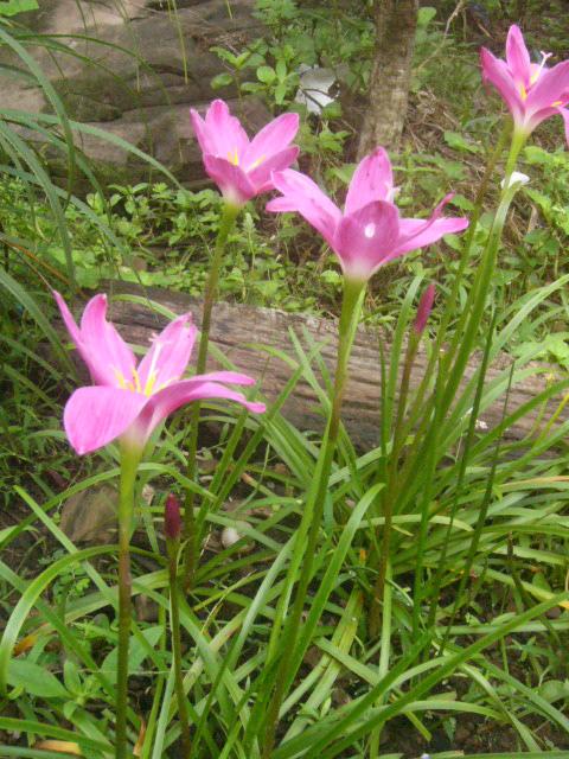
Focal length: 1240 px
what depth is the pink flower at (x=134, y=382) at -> Around 53.5cm.
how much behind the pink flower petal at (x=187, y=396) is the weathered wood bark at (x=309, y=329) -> Around 49.9cm.
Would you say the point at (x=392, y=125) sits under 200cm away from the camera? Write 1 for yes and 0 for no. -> 1
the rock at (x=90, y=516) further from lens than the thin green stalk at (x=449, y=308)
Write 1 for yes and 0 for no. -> 1
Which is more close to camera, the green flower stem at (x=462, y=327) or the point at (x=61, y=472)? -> The green flower stem at (x=462, y=327).
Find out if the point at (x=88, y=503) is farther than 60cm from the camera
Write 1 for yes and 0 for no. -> 1
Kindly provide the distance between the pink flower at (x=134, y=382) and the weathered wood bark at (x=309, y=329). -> Around 49.0cm.
